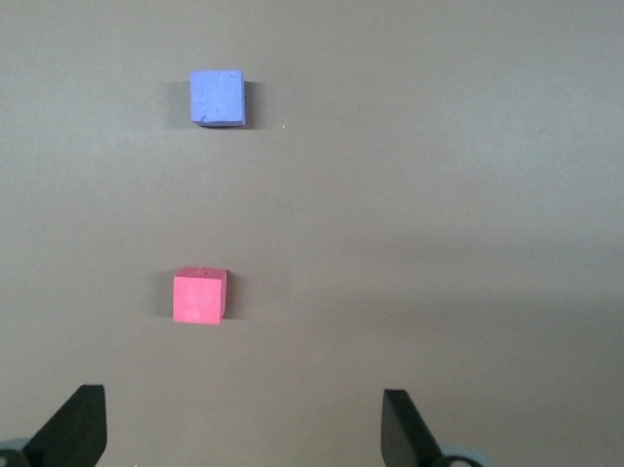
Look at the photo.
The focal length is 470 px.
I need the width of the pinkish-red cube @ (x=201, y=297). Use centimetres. I'd say 6.9 centimetres.
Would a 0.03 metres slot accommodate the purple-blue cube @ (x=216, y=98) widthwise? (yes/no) no
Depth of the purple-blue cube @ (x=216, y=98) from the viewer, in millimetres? I'd say 556 millimetres.
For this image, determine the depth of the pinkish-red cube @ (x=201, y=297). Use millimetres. Approximately 591 millimetres.
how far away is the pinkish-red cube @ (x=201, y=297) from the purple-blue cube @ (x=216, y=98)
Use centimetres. Looks like 24.3 centimetres.
